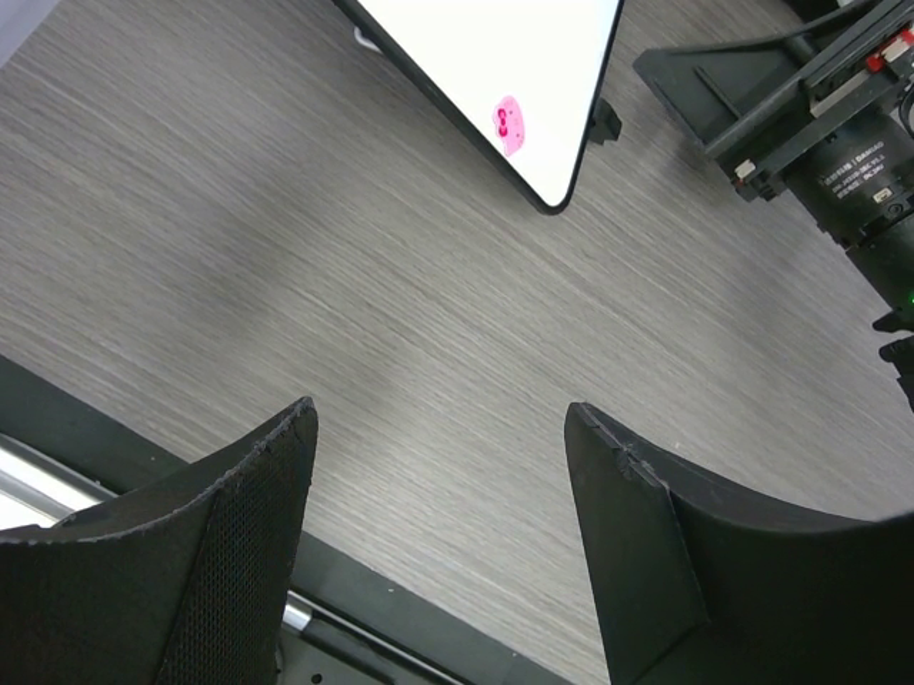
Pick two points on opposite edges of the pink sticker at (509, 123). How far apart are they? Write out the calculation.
Physical span ≈ 2.5 cm
Edges: (501, 101), (518, 149)
Apparent span = √((518 - 501)² + (149 - 101)²) = 51 px
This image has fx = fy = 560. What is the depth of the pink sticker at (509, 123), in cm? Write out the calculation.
Depth = focal length × physical span / apparent span = 560 × 2.5 / 51 = 27.5 cm
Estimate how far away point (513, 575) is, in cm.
36.0
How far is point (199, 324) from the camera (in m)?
0.32
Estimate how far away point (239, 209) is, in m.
0.33
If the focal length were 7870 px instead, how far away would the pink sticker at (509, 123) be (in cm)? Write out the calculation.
Depth = focal length × physical span / apparent span = 7870 × 2.5 / 51 = 385.8 cm
